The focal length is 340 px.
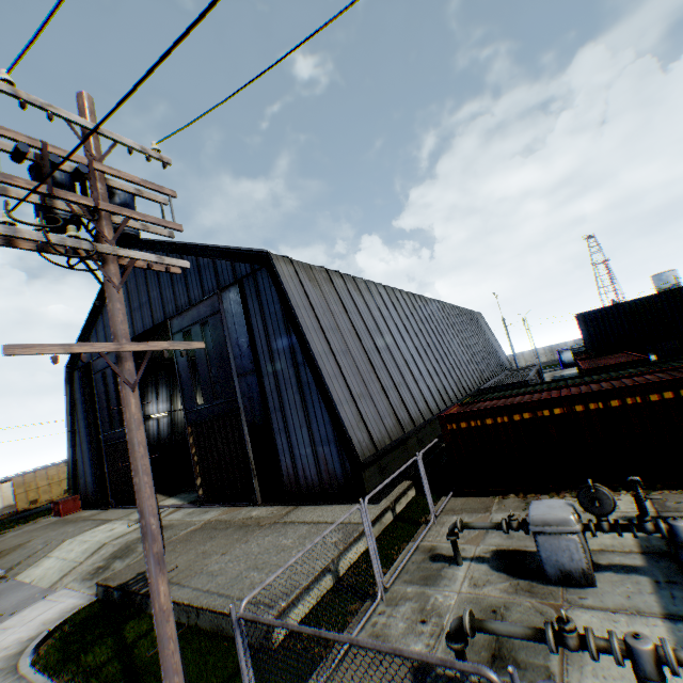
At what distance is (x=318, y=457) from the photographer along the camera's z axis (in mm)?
14203

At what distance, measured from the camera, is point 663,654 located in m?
3.76

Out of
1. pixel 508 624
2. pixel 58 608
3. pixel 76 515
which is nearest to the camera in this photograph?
pixel 508 624

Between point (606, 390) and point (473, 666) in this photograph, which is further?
point (606, 390)

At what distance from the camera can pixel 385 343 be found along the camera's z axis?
787 inches

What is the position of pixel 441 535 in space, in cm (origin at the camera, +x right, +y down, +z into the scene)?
(294, 570, 1005)

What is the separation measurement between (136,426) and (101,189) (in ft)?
11.1

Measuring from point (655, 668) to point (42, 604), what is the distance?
17.0 meters

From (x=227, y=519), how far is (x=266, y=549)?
195 inches

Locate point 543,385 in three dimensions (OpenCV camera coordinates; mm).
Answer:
(8850, 1938, 14945)

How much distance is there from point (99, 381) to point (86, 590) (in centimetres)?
1601

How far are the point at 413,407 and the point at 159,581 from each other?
15.8 m

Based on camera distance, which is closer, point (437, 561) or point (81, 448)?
point (437, 561)

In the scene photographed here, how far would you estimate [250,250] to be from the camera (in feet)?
51.4

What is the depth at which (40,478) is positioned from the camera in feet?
109

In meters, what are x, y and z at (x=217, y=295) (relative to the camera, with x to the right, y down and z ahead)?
(-6.30, -2.35, 17.30)

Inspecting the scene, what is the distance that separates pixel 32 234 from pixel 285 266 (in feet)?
39.1

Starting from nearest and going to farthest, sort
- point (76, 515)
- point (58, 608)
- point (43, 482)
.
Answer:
point (58, 608)
point (76, 515)
point (43, 482)

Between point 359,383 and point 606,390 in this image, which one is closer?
point 606,390

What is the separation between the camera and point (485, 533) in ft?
31.4

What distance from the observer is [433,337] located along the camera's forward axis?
92.4 feet

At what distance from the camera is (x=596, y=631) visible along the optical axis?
5.64 meters

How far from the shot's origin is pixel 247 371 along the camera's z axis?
16.4m
